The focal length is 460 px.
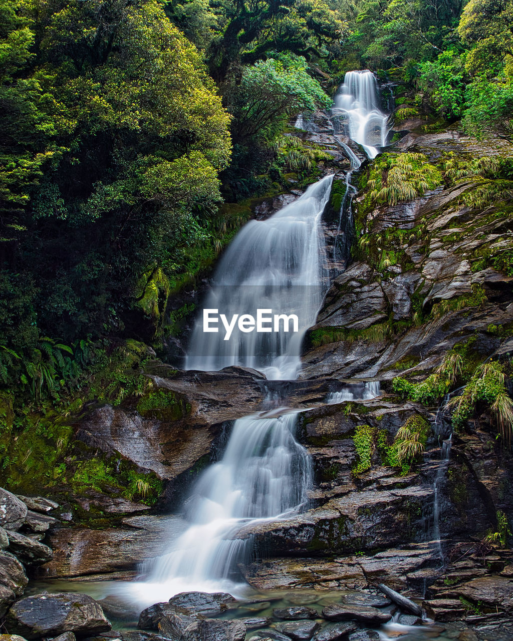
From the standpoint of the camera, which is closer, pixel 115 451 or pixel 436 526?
pixel 436 526

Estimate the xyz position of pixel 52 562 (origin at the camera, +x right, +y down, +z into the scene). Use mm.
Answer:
(-3628, 4316, 8227)

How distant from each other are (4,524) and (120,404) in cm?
428

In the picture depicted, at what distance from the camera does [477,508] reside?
8203 mm

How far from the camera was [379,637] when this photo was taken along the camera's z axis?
6.34 metres

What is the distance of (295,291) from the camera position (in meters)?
18.1

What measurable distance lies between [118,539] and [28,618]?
308 cm

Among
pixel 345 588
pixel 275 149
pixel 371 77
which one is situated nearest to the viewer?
pixel 345 588

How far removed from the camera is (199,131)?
13.9m

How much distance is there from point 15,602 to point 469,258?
41.7 ft

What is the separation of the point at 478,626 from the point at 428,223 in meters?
12.4

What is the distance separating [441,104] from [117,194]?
65.3 feet

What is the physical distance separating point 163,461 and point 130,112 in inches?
351

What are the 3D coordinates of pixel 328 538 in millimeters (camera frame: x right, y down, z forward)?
(1293, 3924, 8305)

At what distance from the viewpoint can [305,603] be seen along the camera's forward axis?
7.09 metres

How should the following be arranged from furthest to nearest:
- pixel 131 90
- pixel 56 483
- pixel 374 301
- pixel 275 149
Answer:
pixel 275 149, pixel 374 301, pixel 131 90, pixel 56 483

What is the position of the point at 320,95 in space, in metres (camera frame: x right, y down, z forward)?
(2.97, -10.36, 21.28)

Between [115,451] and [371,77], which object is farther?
[371,77]

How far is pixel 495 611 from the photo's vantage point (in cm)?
654

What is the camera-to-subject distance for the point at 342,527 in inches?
328

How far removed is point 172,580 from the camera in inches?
324

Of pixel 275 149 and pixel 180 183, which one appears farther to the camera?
pixel 275 149

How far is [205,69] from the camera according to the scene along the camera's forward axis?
19.0m
